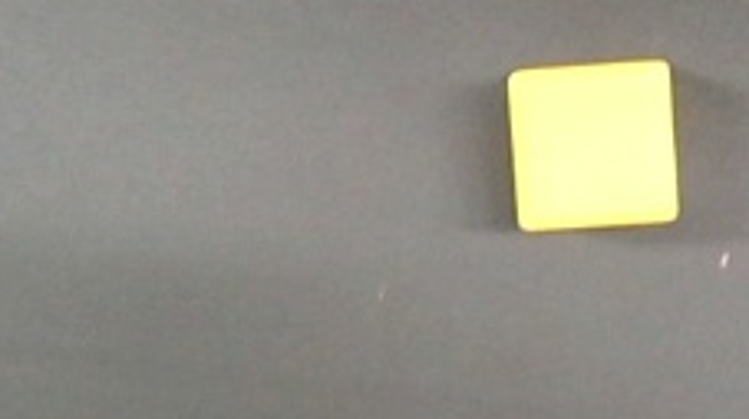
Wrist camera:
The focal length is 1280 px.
- width across the block (centimetres): 5.1
